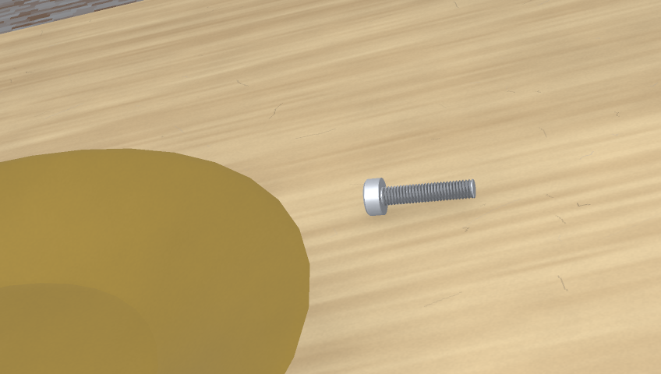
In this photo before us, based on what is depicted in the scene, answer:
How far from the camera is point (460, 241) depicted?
290mm

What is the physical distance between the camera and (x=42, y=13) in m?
2.453

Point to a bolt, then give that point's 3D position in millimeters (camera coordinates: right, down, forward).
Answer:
[412,193], at (21, 2, 303)

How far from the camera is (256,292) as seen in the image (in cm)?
26.2

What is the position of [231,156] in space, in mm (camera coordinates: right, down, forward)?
(-29, -9, 356)

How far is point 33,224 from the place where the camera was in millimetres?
322

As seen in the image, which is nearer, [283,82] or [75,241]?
[75,241]

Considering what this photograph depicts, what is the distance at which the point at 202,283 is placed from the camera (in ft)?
0.920

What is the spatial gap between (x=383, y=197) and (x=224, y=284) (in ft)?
0.172

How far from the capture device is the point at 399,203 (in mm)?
305

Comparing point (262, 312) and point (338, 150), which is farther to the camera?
point (338, 150)

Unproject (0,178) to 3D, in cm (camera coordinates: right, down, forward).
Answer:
(-9.1, -0.2, 33.3)

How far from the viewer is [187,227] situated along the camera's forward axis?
0.297 m

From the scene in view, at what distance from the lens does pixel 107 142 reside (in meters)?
0.383

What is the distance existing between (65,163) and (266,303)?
10.0 centimetres

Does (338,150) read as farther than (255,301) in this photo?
Yes

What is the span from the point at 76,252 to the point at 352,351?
87 millimetres

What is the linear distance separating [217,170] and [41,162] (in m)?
0.058
